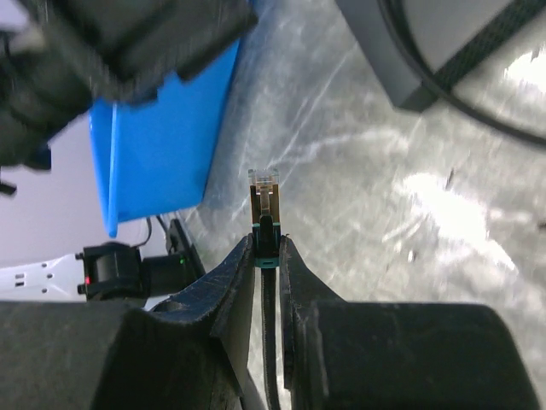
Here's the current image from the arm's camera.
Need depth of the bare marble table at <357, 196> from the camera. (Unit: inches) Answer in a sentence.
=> The bare marble table at <357, 196> lies at roughly 9.6 inches from the camera.
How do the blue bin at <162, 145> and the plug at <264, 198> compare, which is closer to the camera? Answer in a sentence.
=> Looking at the blue bin at <162, 145> and the plug at <264, 198>, the camera sits closer to the plug.
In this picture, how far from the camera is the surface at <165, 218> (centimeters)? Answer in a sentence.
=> Looking through the camera, the surface at <165, 218> is about 63.7 centimeters away.
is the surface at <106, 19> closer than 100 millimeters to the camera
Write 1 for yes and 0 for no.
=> 0
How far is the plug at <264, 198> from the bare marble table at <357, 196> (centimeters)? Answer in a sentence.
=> Between the plug at <264, 198> and the bare marble table at <357, 196>, the distance is 12.7 centimeters.
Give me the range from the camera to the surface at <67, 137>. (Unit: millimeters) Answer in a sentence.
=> The range from the camera to the surface at <67, 137> is 612 millimeters.
